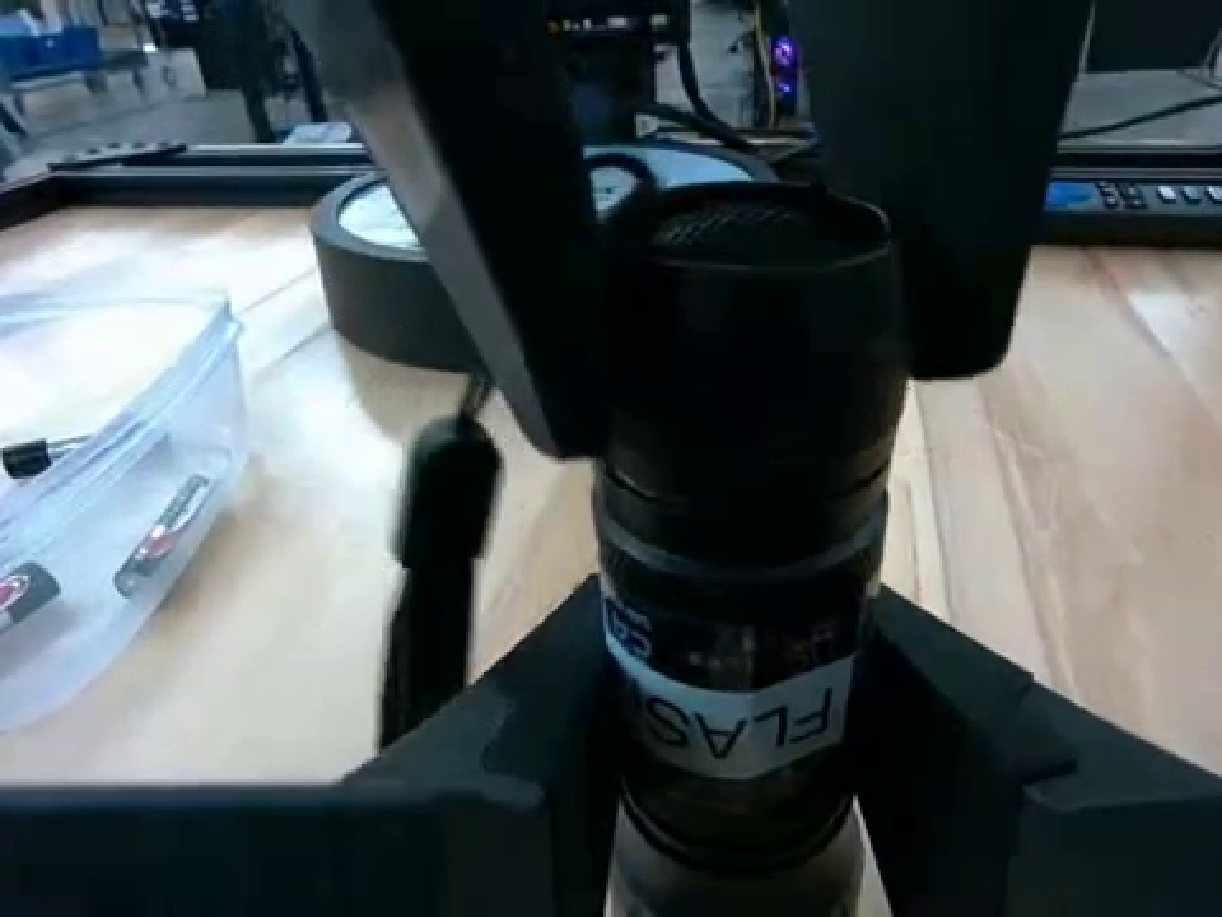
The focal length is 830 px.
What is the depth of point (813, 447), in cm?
6.5
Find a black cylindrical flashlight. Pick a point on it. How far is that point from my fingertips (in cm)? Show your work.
Where the fingertips would meet: at (731, 611), depth ≈ 11.0 cm
Black cylindrical flashlight: at (757, 334), depth ≈ 6.1 cm
Ahead = object depth − fingertip depth = 6.1 − 11.0 = -4.9 cm
Right of the fingertips ≈ -0.3 cm
Down from the fingertips ≈ -2.9 cm
Distance = √(ahead² + right² + down²) = √((-4.9)² + (-0.3)² + (-2.9)²) = 5.7 cm
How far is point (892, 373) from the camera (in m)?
0.067
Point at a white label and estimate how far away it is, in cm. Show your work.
Position in the image: (729, 734)
Edges: (632, 700), (845, 725)
Apparent span = √((845 − 632)² + (725 − 700)²) = 214 px
True span ≈ 2.1 cm
Depth = focal length × true span ÷ apparent span = 830 × 2.1 ÷ 214 = 8.1 cm
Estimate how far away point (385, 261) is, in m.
0.273
